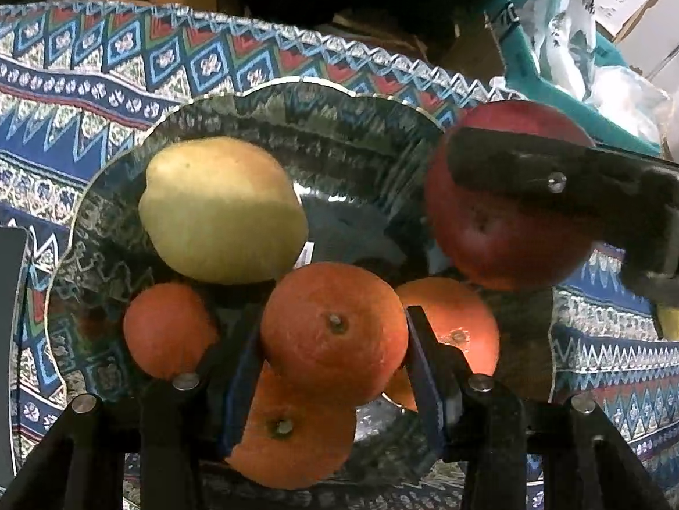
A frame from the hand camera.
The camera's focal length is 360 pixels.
### What's the depth to the yellow pear located at (222, 213), in inches? No need to be exact. Format: JSON
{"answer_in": 6}

### What's the depth to the patterned cloth located at (47, 90), in inches? No need to be exact. Format: JSON
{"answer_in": 7}

### What's the depth to the orange located at (335, 329), in inches? No need to be exact. Format: JSON
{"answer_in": 4}

### What's the depth to the plate, in inches? No need to be exact. Format: JSON
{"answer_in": 8}

### Tell me if the orange located at (335, 329) is wider than 3.3 inches. Format: JSON
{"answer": false}

